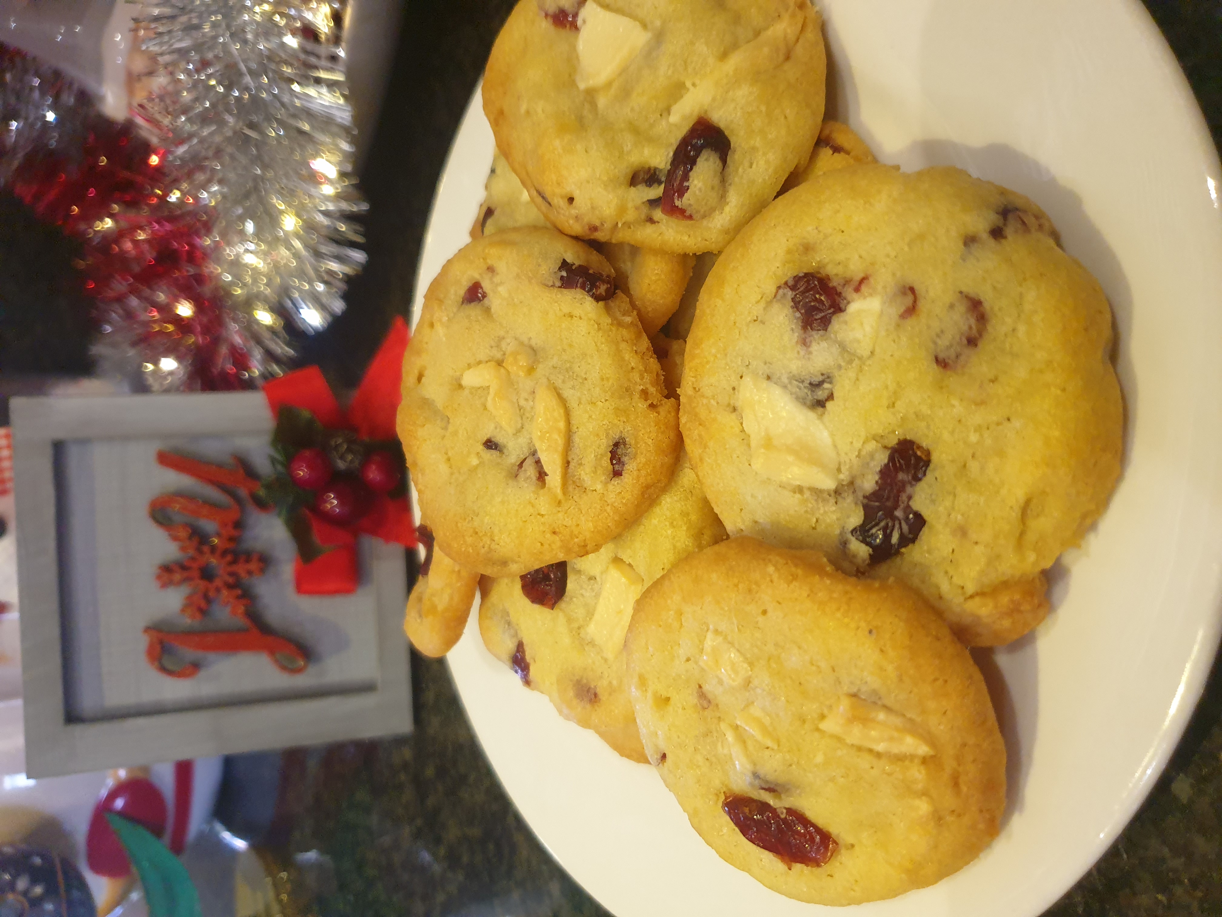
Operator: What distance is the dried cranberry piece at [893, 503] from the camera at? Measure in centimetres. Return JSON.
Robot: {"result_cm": 14.5}
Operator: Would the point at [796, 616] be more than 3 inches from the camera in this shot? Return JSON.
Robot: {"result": true}
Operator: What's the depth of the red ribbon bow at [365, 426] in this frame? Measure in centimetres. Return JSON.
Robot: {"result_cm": 24.7}
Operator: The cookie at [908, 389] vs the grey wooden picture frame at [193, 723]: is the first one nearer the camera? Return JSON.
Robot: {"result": true}
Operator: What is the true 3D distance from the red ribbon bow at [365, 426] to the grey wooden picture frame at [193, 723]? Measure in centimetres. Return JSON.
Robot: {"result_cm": 8.5}
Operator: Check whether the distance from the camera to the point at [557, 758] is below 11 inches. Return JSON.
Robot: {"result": true}
